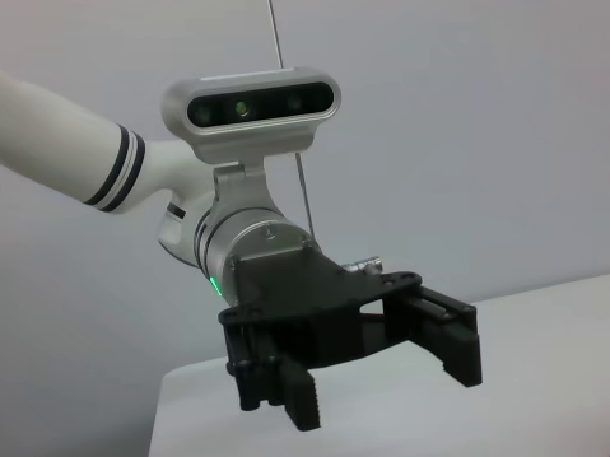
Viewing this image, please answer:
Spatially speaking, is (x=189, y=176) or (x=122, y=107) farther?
(x=122, y=107)

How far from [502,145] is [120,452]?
544mm

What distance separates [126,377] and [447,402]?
0.39m

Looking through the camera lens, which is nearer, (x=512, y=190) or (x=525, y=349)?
(x=525, y=349)

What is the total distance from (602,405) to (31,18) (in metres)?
0.64

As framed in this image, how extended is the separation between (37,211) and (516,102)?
1.730ft

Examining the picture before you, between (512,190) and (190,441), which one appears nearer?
(190,441)

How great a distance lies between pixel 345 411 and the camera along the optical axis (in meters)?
0.62

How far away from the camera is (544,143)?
0.86m

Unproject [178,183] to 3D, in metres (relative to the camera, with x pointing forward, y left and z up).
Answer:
(0.562, 0.091, 0.032)

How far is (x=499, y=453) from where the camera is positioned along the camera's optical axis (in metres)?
0.51

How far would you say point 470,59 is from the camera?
84.5 cm

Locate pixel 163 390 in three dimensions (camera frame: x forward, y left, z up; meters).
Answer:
(0.755, 0.139, -0.159)

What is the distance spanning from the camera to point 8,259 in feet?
2.67

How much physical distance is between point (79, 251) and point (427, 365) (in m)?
0.39

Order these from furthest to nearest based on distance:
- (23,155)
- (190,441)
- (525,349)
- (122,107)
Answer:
(122,107) > (525,349) > (190,441) > (23,155)

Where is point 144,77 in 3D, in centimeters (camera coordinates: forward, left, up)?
(81.1, 16.6, 15.7)

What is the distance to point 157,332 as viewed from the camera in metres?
0.84

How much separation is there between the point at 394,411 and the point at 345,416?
39 millimetres

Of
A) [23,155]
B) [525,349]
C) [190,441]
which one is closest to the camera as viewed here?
[23,155]

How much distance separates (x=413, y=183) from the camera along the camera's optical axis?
85.6cm

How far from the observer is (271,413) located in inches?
25.34

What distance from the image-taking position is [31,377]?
0.83 metres
